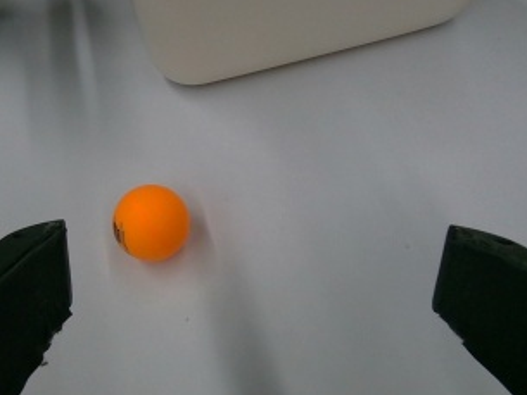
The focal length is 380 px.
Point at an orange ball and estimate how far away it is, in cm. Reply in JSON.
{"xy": [151, 213], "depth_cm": 18.5}
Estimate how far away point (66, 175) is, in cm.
24.1
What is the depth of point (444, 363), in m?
0.176
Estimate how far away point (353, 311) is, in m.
0.190
